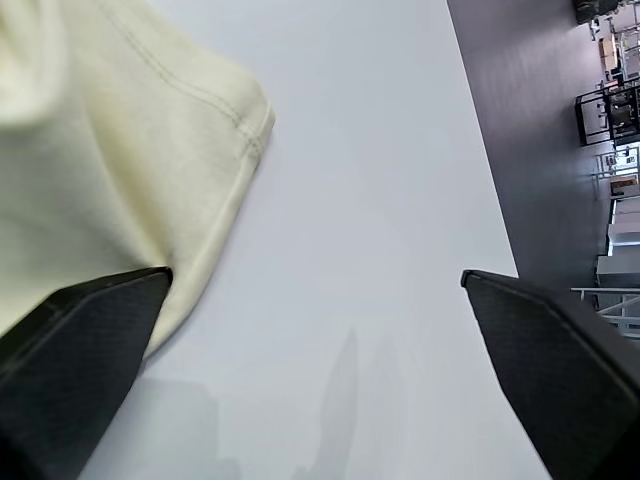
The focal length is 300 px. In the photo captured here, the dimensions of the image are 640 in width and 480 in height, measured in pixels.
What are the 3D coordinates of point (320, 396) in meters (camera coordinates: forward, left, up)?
(0.137, 0.000, -0.063)

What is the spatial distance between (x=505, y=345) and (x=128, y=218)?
0.352 feet

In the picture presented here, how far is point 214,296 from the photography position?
0.344ft

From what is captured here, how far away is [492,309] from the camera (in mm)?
83

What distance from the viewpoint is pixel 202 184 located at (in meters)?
0.103

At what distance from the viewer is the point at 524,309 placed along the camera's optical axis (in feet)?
0.226

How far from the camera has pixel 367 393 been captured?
158mm

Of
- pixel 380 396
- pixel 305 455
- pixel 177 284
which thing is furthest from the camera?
pixel 380 396

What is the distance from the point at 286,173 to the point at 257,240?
0.112 feet

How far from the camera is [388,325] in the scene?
6.91 inches

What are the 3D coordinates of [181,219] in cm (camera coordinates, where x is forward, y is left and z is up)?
(9.7, 4.4, 1.2)

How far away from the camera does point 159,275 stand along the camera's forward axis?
89mm

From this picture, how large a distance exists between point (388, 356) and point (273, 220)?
0.341ft

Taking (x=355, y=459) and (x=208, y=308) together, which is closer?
(x=208, y=308)

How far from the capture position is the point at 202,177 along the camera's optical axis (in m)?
0.103

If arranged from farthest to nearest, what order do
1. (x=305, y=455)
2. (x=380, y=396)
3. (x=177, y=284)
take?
(x=380, y=396) > (x=305, y=455) > (x=177, y=284)

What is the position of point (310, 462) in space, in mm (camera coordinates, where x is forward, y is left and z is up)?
(130, 4, -88)

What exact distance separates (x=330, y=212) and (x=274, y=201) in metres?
0.034

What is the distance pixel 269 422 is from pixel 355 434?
2.17 inches

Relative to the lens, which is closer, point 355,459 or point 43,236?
point 43,236

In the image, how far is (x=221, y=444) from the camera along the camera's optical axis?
4.09 inches

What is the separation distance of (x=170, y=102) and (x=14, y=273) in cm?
6.5

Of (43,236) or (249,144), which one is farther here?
(249,144)
